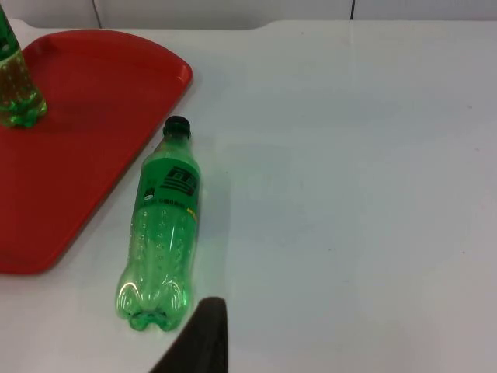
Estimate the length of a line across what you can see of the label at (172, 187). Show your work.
Actual size ≈ 5.7 cm
Edge pixels: (140, 182), (198, 192)
Apparent size = √((198 − 140)² + (192 − 182)²) = 59 px
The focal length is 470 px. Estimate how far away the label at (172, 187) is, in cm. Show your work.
Distance from the camera = focal length × actual size ÷ apparent size = 470 × 5.7 ÷ 59 = 45.4 cm
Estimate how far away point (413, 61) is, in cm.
65.1
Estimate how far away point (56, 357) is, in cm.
40.4
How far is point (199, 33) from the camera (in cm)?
71.9
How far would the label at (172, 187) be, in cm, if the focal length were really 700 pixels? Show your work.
Distance from the camera = focal length × actual size ÷ apparent size = 700 × 5.7 ÷ 59 = 67.6 cm
